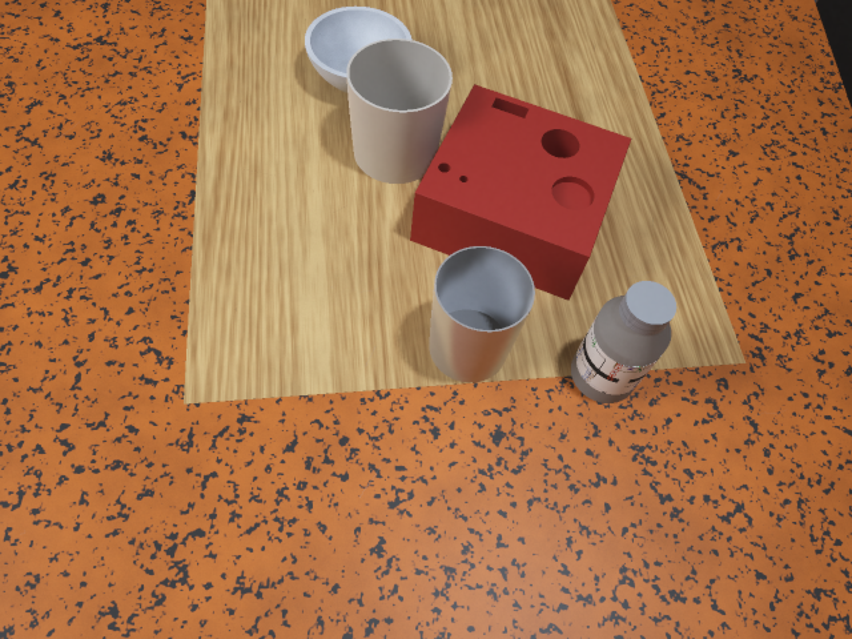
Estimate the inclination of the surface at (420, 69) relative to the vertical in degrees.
Approximately 3 deg
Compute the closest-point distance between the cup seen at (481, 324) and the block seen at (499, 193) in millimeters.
Approximately 37 mm
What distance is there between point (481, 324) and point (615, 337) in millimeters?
Approximately 106 mm
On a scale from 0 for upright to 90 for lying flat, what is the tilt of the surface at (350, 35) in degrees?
Approximately 32 deg
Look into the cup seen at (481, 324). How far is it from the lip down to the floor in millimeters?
Approximately 72 mm
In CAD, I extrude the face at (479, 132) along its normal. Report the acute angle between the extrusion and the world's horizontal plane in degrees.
Approximately 90 deg
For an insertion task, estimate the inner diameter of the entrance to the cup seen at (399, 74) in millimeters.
Approximately 73 mm
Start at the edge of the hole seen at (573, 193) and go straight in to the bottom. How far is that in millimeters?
Approximately 6 mm
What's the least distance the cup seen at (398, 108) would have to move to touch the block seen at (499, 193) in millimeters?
Approximately 8 mm
